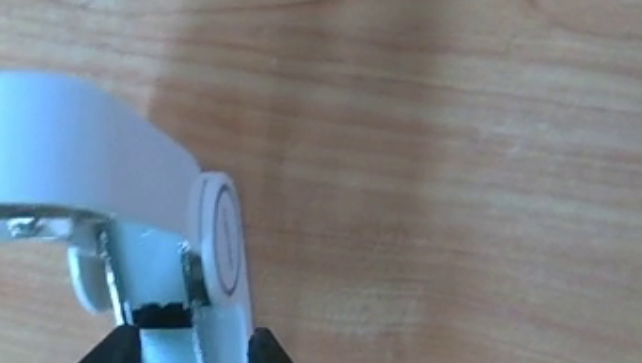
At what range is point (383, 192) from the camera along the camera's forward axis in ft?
0.53

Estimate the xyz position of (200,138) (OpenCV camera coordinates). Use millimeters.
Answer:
(-24, -8, 160)

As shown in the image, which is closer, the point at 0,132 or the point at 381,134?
the point at 0,132

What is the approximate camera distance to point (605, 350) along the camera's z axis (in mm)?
166

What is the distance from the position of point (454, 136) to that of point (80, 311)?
88 mm

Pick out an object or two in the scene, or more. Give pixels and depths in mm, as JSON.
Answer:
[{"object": "stapler", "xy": [74, 149], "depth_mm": 93}]

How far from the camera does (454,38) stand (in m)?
0.15

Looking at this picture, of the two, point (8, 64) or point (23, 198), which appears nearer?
point (23, 198)

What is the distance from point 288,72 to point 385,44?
18 millimetres

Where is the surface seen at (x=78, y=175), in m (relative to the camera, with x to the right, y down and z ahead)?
(-0.029, -0.001, 0.093)

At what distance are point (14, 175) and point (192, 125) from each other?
0.237 feet

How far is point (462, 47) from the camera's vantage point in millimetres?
151

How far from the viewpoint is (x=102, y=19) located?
15.4 centimetres

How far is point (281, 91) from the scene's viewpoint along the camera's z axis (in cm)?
15.6

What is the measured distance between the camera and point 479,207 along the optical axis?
0.16 metres

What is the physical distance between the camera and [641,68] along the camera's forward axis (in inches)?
5.91

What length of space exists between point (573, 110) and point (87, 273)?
0.303 ft

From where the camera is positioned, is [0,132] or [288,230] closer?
[0,132]
